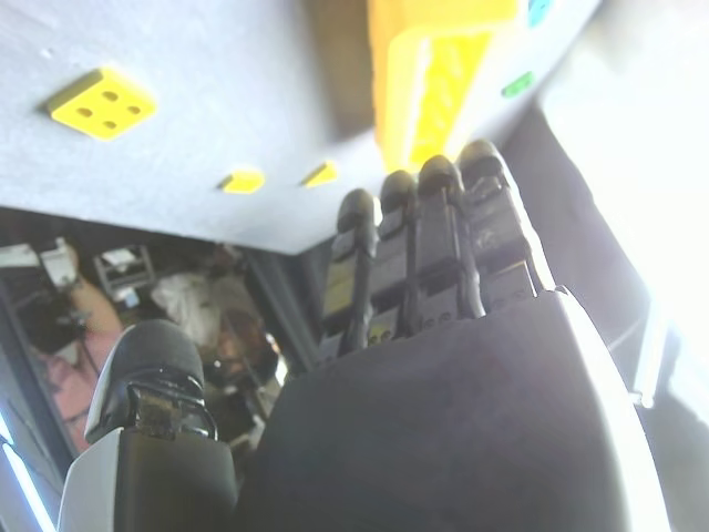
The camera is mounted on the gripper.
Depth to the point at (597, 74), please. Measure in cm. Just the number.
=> 45
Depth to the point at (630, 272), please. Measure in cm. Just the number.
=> 54
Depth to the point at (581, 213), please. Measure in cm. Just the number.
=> 58
